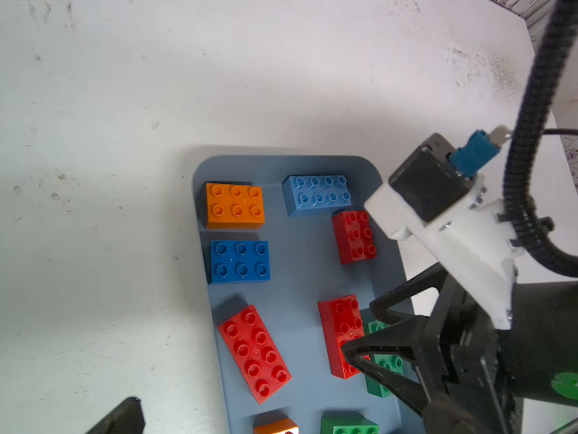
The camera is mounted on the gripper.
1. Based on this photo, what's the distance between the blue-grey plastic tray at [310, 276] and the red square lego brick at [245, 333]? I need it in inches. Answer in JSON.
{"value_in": 3.3}
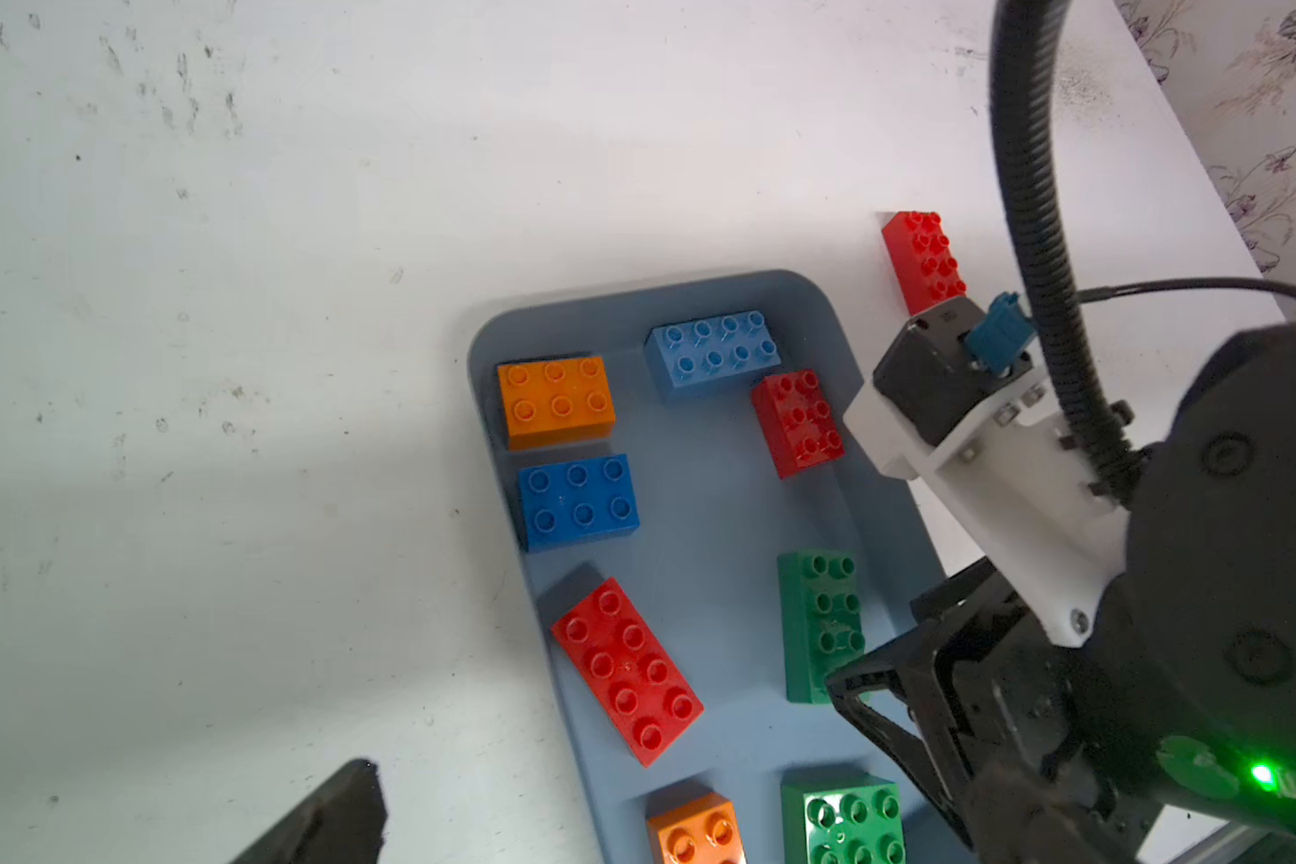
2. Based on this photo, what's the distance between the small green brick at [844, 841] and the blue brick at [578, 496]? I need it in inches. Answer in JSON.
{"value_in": 6.9}
